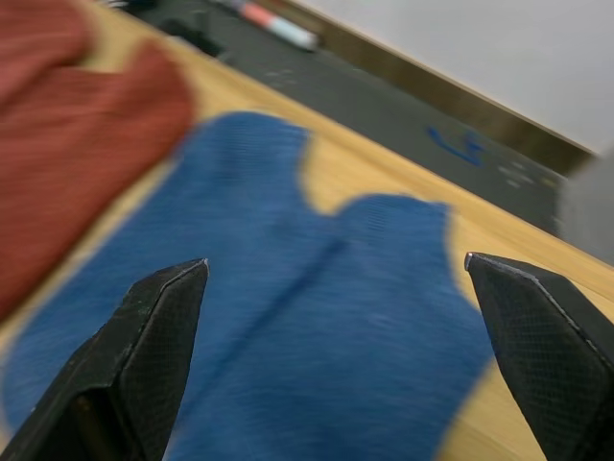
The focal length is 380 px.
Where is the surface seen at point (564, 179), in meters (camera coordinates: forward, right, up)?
(0.988, 0.692, 0.128)

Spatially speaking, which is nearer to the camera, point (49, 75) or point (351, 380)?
point (351, 380)

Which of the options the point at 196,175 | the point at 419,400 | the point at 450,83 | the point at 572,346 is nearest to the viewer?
the point at 572,346

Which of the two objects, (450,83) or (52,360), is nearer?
(52,360)

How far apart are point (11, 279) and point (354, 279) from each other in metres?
0.148

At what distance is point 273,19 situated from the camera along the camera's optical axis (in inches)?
41.53

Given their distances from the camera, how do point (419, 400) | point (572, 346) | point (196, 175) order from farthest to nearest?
point (196, 175) > point (419, 400) > point (572, 346)

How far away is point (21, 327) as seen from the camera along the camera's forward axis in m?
0.153

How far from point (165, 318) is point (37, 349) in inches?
4.42

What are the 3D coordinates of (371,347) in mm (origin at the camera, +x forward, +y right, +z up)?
(144, 25, -46)

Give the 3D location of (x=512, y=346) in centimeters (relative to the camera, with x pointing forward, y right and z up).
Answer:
(8.3, 4.6, -2.7)

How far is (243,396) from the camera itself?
0.136m

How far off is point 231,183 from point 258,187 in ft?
0.043

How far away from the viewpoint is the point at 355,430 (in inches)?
5.26

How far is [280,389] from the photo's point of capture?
0.137m

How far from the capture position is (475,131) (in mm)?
1035

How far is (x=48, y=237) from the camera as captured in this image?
17.0 cm

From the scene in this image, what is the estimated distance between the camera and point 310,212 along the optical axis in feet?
0.574

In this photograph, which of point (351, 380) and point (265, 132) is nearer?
point (351, 380)

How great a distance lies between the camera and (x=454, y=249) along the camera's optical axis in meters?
0.169

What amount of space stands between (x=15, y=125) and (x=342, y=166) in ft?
0.601

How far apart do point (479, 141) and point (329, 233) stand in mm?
999

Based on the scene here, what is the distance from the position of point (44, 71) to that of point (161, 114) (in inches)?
3.22
